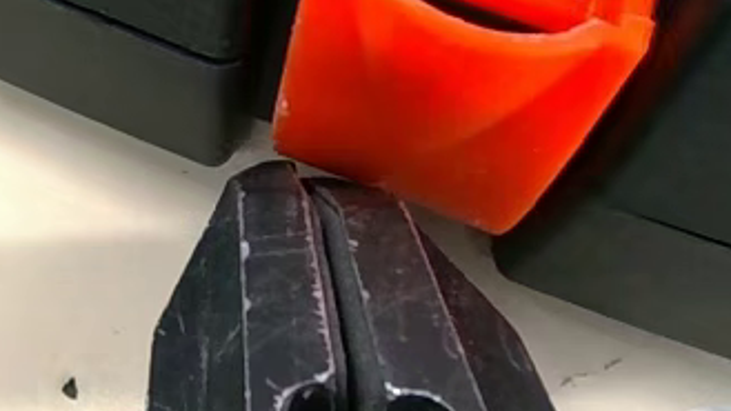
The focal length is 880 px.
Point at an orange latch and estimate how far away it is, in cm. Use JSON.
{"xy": [463, 98], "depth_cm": 7.1}
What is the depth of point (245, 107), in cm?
9.9
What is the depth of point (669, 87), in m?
0.066
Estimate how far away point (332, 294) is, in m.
0.067
